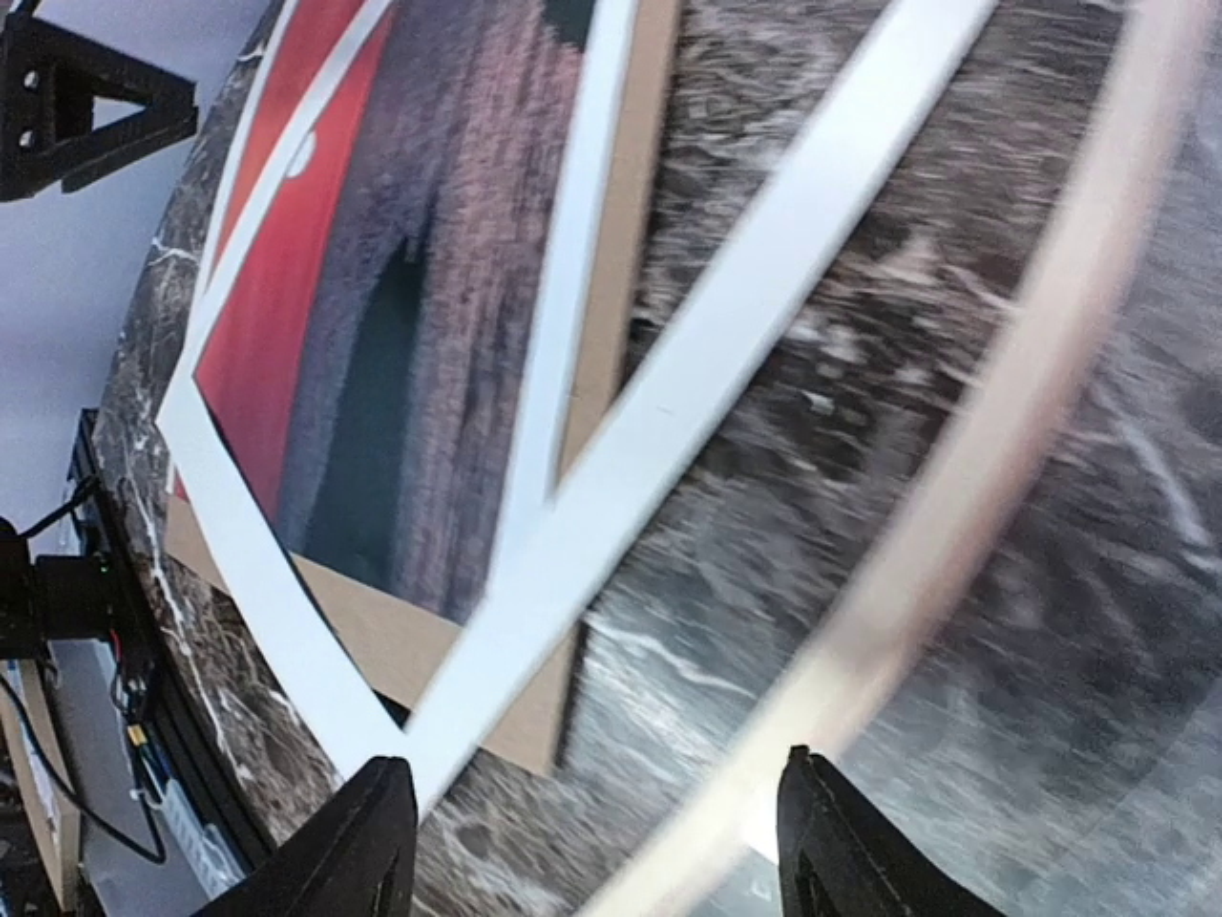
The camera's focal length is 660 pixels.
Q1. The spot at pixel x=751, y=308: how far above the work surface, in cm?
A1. Its height is 0.0 cm.

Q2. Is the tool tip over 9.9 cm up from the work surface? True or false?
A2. false

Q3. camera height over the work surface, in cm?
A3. It's 16.4 cm up.

